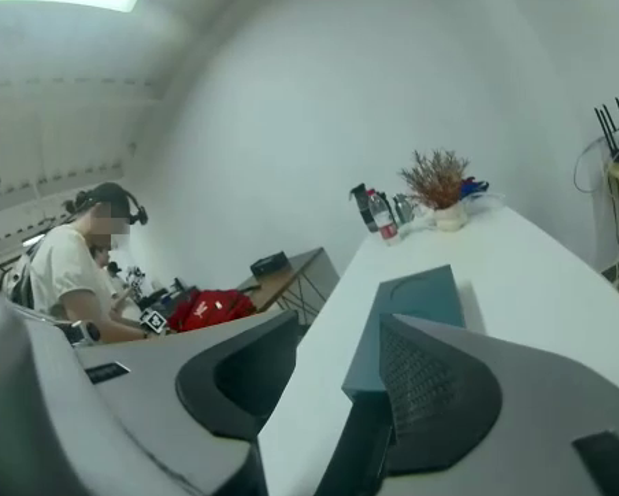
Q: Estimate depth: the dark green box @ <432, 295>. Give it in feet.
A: ~1.1 feet
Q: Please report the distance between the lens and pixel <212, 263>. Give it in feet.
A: ~7.9 feet
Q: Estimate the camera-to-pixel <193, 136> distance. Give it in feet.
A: ~6.0 feet
